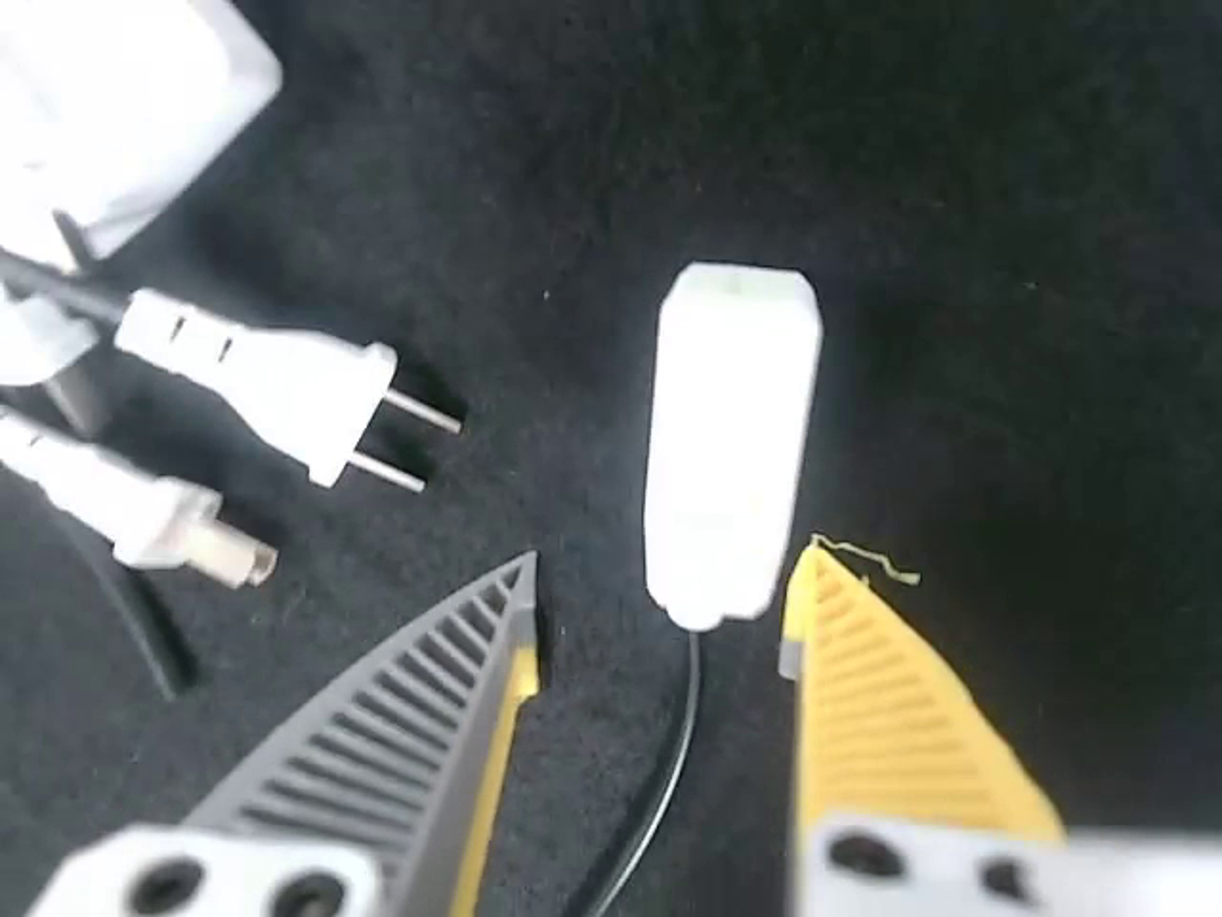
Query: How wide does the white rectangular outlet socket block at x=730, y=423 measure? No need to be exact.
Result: About 22 millimetres.
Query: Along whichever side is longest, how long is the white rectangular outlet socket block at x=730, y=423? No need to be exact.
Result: About 56 millimetres.
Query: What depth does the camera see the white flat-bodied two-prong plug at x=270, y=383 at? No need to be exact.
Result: Maybe 134 millimetres.
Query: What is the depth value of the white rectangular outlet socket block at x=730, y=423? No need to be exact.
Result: Roughly 124 millimetres.
